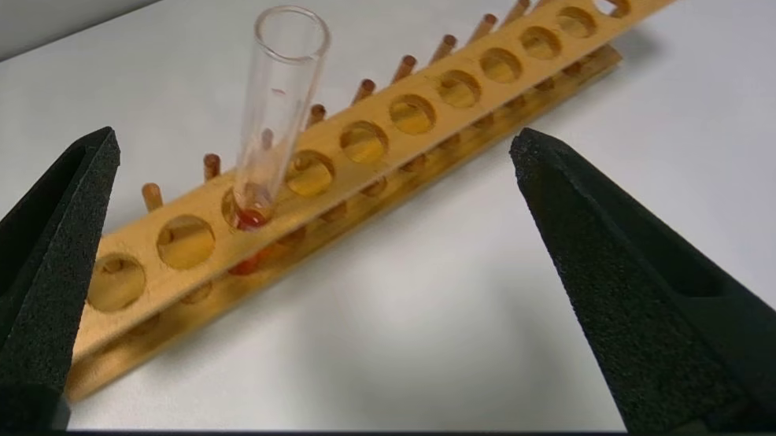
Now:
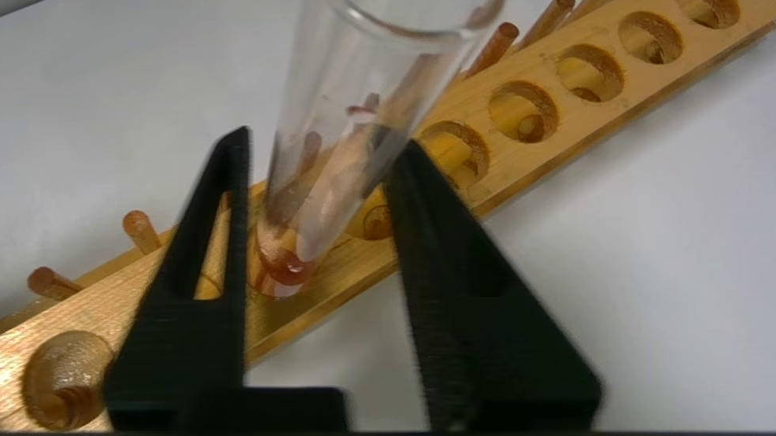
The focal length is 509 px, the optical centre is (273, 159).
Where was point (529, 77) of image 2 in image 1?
[417, 91]
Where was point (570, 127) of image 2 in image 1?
[443, 124]
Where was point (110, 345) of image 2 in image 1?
[139, 261]
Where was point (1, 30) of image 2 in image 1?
[27, 62]
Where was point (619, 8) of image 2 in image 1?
[481, 45]
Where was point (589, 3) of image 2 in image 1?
[469, 41]
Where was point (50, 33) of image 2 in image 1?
[68, 64]
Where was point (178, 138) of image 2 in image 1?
[171, 145]
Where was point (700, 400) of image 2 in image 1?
[559, 326]
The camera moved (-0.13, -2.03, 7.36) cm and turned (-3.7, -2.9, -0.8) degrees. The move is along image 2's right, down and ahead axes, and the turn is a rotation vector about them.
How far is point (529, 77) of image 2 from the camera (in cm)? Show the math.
Match in image 1: (417, 91)
Lens distortion: small
With the camera's turn undone = (417, 91) rotated by (3.7, 2.9, 0.8) degrees = (448, 58)
Parallax in x = 448 - 529 = -81 px
Pixels from centre = 448 - 273 = 175 px
Depth = (focal length * move right - pixels from centre * move ahead) / parallax = (509 * (-0.13) - 175 * 7.36) / (-81) = (-66.17 - 1288) / (-81) = -1354.17 / (-81) = 16.7 cm
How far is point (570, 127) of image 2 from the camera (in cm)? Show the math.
Match in image 1: (443, 124)
Lens distortion: small
With the camera's turn undone = (443, 124) rotated by (3.7, 2.9, 0.8) degrees = (474, 92)
Parallax in x = 474 - 570 = -96 px
Pixels from centre = 474 - 273 = 201 px
Depth = (focal length * move right - pixels from centre * move ahead) / parallax = (509 * (-0.13) - 201 * 7.36) / (-96) = (-66.17 - 1479.36) / (-96) = -1545.53 / (-96) = 16.1 cm
